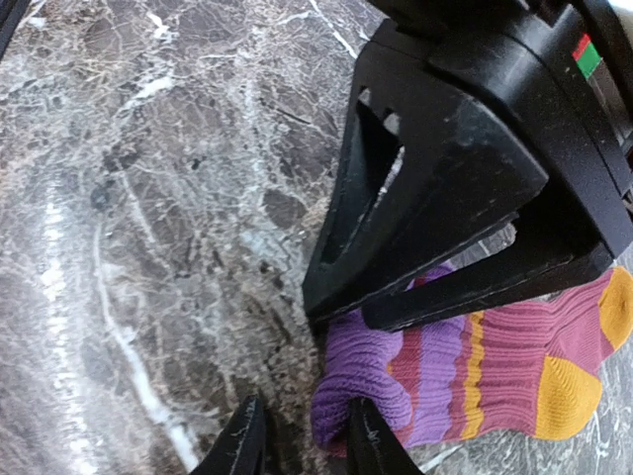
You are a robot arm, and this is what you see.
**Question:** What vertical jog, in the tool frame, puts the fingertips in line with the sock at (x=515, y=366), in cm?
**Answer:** 2.8 down

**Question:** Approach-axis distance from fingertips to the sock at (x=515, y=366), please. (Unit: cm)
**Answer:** 3.4

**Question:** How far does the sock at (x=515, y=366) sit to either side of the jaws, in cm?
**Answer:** 10.1 to the right

